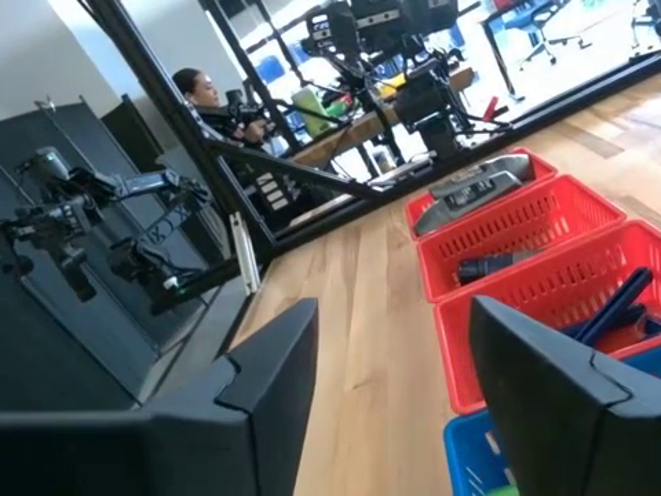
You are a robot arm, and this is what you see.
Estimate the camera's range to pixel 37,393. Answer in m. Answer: ~2.351 meters
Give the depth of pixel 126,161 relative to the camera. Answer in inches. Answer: ~143.1 inches
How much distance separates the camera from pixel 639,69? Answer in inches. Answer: ~25.0 inches
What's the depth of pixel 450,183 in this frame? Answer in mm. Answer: ~471 millimeters
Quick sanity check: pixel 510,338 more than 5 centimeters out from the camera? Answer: yes
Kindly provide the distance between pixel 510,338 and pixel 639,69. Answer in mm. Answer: ~755 millimeters
